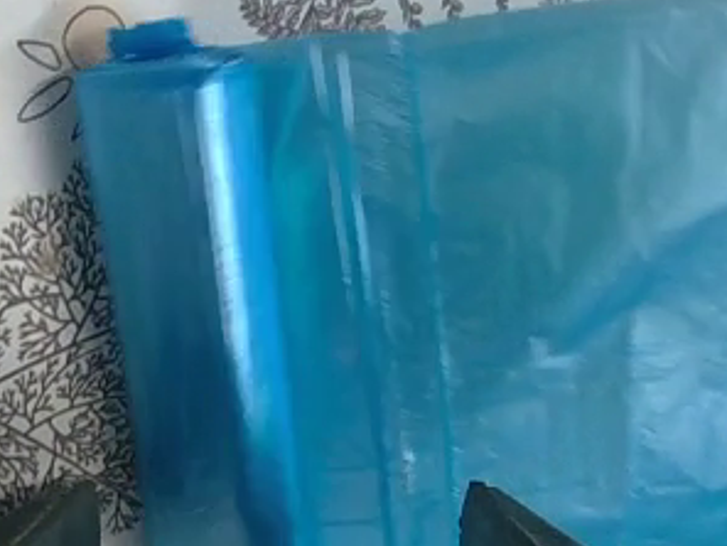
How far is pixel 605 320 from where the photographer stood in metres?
0.166

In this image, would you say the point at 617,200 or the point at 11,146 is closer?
the point at 11,146

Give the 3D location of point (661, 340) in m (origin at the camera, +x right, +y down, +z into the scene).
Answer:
(0.051, 0.012, 0.169)

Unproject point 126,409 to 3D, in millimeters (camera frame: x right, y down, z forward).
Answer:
(-38, 22, 152)

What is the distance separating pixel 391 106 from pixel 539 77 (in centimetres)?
2.3

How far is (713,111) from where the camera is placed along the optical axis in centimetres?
16.0

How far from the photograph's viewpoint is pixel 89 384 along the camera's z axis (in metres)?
0.145

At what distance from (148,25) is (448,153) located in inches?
1.90

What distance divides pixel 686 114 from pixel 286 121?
0.064 metres

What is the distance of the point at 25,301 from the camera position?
13.5 centimetres

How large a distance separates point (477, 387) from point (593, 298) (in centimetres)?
2.4

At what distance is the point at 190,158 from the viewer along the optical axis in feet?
0.422

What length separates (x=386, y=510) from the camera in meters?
0.166

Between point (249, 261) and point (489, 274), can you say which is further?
point (489, 274)

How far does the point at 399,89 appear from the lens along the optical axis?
14.8cm

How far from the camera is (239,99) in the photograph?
131mm

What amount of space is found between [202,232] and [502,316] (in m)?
0.055

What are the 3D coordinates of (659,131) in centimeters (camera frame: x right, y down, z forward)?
(4.6, -2.2, 15.9)

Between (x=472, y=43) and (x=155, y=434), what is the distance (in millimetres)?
75

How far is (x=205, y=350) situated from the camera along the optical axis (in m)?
0.136

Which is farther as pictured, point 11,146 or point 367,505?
point 367,505
